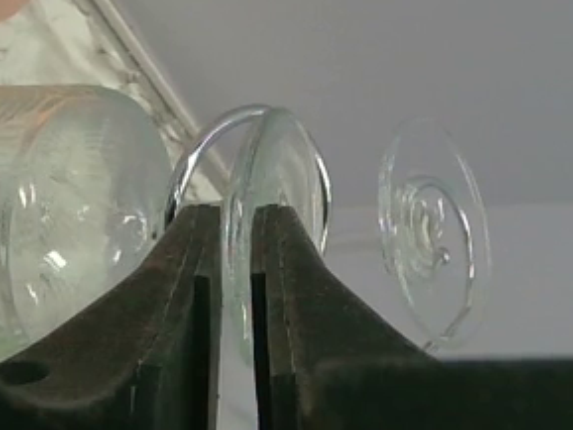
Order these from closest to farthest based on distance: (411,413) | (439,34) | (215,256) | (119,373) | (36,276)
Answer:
(411,413) < (119,373) < (215,256) < (36,276) < (439,34)

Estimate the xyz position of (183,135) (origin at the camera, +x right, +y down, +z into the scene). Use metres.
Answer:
(-0.092, -0.071, 0.693)

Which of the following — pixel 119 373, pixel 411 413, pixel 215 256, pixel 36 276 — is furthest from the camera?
pixel 36 276

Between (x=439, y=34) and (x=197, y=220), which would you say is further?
(x=439, y=34)

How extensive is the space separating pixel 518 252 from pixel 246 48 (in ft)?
0.888

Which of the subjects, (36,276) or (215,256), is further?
(36,276)

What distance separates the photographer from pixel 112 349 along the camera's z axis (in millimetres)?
82

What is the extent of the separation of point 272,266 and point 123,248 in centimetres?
7.3

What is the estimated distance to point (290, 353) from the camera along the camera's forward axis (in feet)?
0.265

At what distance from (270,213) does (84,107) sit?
59 millimetres

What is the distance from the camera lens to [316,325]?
0.089m

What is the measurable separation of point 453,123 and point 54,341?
0.551 meters

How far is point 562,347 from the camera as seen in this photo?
0.569 metres

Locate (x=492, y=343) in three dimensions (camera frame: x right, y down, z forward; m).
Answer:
(0.153, 0.094, 0.595)

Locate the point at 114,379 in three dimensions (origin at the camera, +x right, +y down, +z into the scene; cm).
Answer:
(-1.6, 1.5, 7.2)

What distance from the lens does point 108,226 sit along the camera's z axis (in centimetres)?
17.2

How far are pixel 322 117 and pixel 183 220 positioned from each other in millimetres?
526

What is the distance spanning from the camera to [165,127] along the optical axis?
2.194 feet

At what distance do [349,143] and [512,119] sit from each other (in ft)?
0.467

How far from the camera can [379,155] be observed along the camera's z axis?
665mm

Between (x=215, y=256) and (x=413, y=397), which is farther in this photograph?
(x=215, y=256)

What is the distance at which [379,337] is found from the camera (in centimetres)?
8.6

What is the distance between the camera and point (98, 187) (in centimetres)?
17.2
